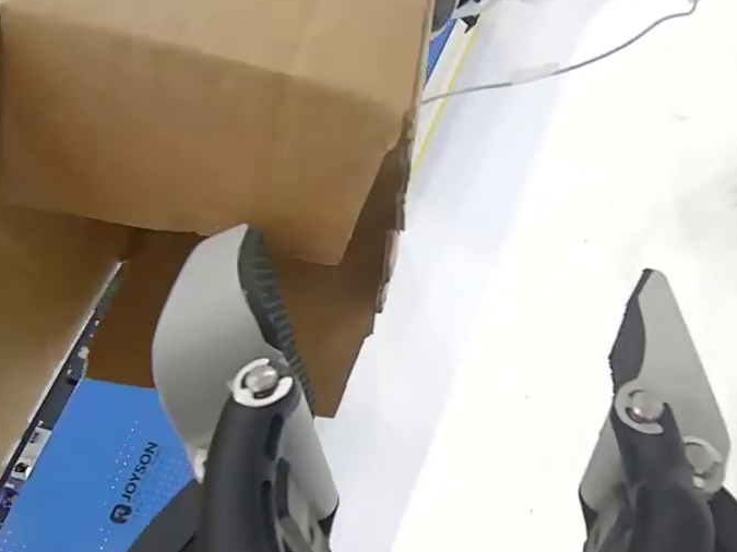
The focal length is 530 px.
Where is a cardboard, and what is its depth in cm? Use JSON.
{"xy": [214, 52], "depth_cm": 10.5}
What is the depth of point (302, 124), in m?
0.11
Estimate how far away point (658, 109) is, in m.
0.57
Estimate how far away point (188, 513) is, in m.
0.08
